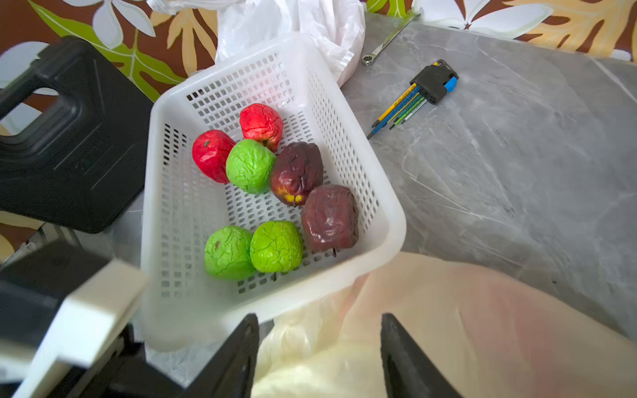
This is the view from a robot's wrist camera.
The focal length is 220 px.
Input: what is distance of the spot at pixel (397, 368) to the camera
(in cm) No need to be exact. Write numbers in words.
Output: eight centimetres
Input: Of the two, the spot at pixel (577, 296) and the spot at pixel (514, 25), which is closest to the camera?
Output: the spot at pixel (577, 296)
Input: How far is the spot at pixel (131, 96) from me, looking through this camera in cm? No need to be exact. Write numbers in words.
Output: thirty-five centimetres
